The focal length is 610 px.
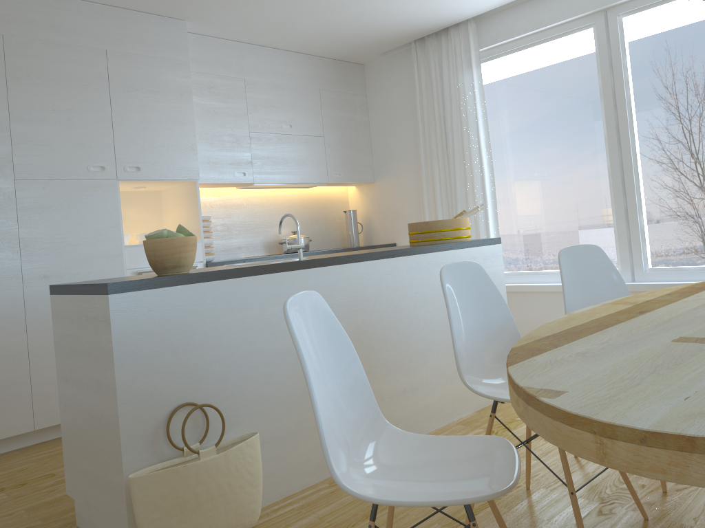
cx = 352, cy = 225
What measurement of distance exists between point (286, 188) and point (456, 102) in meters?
1.67

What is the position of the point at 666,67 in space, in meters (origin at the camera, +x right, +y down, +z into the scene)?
(2.08, -1.05, 4.03)

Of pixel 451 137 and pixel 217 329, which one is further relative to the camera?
pixel 451 137

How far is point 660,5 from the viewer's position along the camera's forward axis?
403 cm

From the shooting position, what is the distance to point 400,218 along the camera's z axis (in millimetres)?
5670

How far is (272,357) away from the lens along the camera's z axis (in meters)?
2.49

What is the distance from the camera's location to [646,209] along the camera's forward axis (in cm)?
416

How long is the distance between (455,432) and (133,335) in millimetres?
1738

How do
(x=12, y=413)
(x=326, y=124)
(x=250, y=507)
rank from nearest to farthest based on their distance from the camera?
(x=250, y=507) → (x=12, y=413) → (x=326, y=124)

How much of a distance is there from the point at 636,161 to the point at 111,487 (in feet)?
12.2

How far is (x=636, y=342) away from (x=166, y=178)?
11.3 feet

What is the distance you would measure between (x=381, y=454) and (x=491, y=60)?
4069 millimetres

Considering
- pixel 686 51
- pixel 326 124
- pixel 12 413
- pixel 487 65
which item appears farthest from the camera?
pixel 326 124

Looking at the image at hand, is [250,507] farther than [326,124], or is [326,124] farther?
[326,124]

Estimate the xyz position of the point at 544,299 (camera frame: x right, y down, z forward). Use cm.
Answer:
(146, 56, 465)

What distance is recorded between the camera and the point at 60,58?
12.3ft

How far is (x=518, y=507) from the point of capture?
2.20m

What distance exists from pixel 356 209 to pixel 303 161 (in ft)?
3.26

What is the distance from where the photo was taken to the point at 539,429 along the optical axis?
3.35ft

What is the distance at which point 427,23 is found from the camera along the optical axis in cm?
492

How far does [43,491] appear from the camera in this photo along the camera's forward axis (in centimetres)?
280

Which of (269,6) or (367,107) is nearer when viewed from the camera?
(269,6)

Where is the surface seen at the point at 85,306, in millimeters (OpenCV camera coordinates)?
(-967, 293, 2210)
